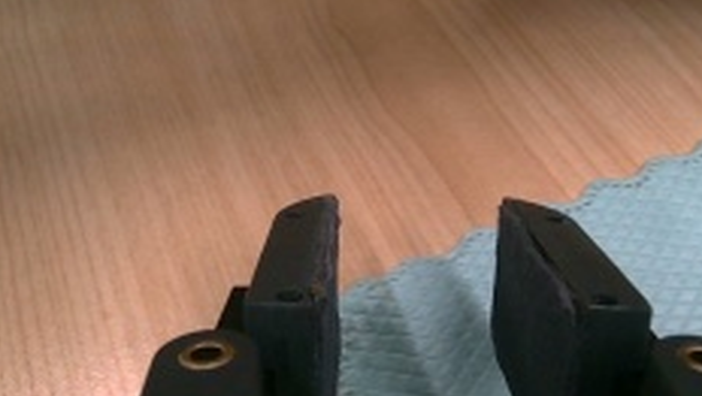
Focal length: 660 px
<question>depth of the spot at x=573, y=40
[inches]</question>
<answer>6.1 in.</answer>
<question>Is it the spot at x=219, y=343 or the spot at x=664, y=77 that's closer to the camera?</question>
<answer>The spot at x=219, y=343.</answer>
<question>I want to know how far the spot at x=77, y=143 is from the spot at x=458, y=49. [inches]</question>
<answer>3.5 in.</answer>
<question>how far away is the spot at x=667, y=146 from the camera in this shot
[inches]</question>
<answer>5.3 in.</answer>
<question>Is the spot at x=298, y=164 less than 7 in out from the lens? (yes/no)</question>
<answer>Yes.</answer>
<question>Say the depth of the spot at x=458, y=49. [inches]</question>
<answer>6.1 in.</answer>
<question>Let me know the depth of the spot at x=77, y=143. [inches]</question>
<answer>5.7 in.</answer>
